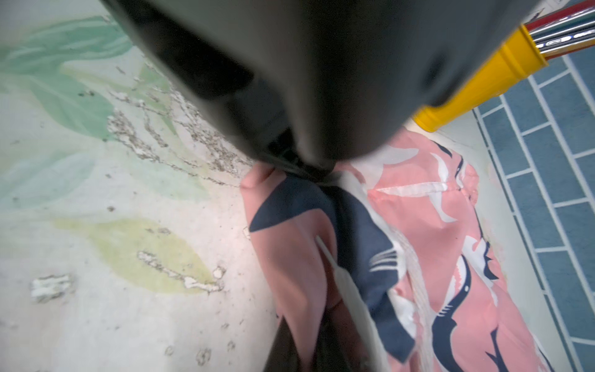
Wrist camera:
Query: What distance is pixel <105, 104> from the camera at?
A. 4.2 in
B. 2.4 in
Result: A
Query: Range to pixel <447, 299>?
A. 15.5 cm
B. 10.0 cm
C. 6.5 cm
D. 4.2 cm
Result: A
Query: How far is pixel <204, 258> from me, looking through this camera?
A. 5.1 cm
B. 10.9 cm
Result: B
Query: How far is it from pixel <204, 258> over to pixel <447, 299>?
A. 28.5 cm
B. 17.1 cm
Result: B
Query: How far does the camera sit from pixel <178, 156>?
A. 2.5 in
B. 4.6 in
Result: B
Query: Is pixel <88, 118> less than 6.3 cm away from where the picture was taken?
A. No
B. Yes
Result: A
